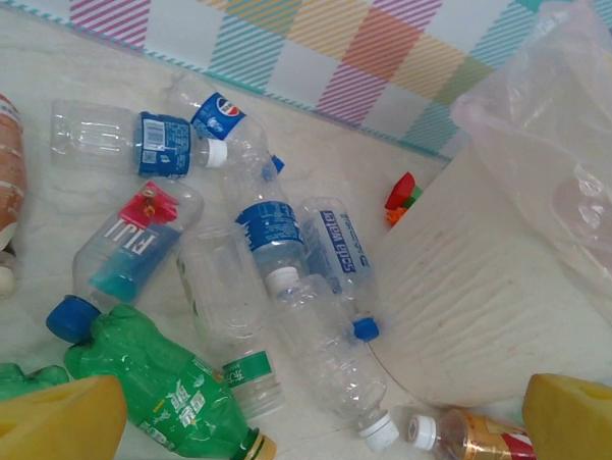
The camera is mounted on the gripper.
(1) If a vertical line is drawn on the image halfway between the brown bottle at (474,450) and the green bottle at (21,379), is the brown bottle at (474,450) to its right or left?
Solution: Right
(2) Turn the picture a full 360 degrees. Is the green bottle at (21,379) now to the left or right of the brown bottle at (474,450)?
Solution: Left
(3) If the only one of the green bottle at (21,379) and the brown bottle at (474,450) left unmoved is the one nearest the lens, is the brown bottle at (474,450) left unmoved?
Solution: No
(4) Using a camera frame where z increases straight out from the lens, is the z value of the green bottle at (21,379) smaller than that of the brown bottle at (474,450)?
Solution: Yes
